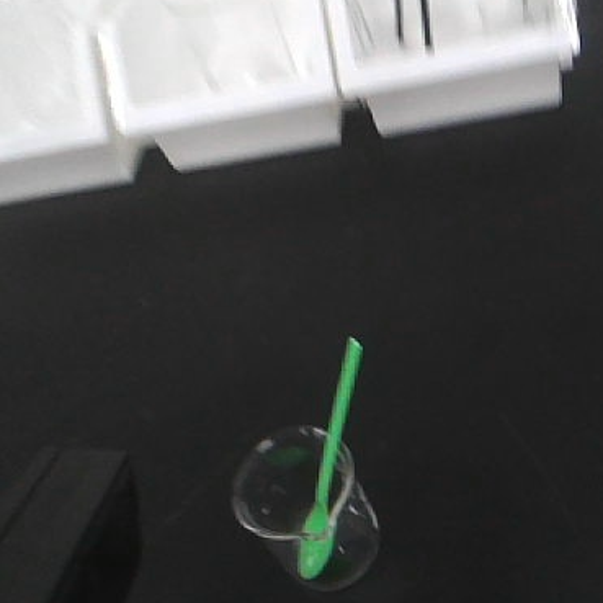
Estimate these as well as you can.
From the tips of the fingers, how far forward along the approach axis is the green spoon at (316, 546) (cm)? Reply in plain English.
Only counting the approach direction, the green spoon at (316, 546) is forward of the fingertip plane by 16.0 centimeters.

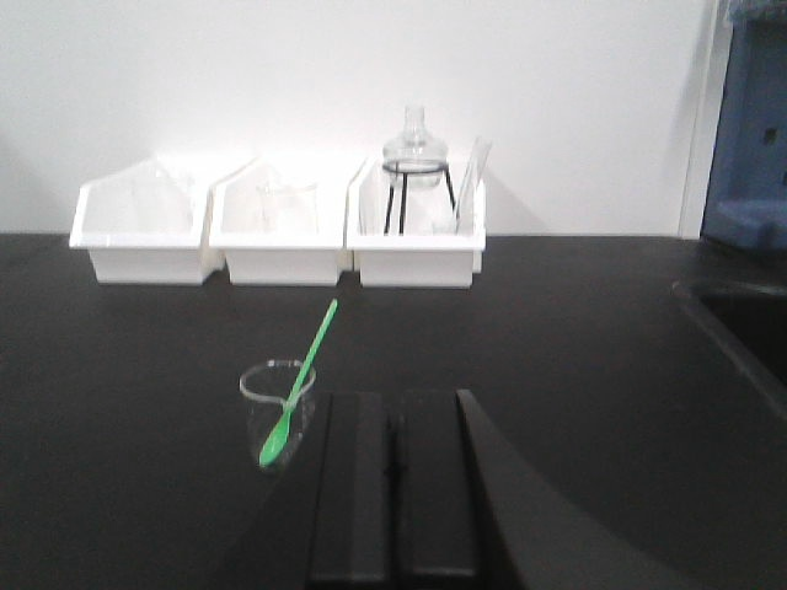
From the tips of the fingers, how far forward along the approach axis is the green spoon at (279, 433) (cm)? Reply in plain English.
Only counting the approach direction, the green spoon at (279, 433) is forward of the fingertip plane by 22.5 centimeters.

